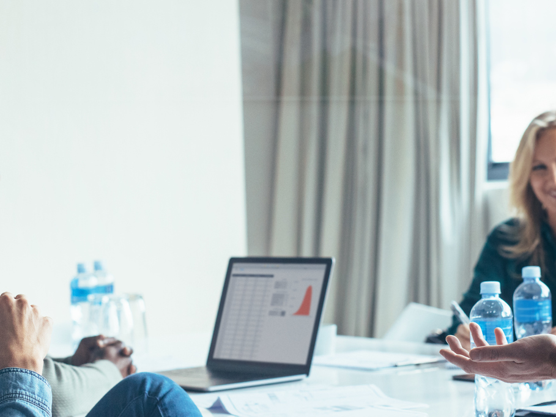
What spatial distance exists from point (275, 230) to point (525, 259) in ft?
3.09

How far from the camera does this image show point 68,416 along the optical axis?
1505 mm

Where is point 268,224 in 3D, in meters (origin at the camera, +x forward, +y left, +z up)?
(1.81, 0.01, -0.03)

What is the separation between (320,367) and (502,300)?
426 mm

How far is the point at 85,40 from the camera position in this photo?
156cm

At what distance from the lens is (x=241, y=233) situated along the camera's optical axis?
5.79 ft

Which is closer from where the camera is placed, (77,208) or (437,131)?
(77,208)

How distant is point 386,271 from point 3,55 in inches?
39.7

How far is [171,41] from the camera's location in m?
1.61

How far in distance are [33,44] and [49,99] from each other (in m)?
0.08

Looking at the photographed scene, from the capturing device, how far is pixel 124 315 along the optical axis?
1600 millimetres

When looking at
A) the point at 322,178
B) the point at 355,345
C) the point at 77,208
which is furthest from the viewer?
the point at 355,345

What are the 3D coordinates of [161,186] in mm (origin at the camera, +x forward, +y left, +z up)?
(1600, 173, 34)

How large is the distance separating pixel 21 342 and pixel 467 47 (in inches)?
44.9

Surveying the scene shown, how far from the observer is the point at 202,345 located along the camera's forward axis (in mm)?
1895

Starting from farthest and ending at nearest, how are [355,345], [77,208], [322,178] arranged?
[355,345] → [322,178] → [77,208]

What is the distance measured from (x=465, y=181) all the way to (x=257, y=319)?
719 millimetres

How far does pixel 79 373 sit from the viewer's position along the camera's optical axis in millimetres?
1578

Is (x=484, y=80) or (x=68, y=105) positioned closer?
(x=68, y=105)

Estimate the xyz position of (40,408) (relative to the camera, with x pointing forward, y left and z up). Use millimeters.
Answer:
(1409, 304, -257)

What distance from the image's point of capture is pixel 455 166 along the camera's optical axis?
2.34 metres

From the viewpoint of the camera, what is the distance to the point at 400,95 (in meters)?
2.04

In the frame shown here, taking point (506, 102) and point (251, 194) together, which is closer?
point (251, 194)
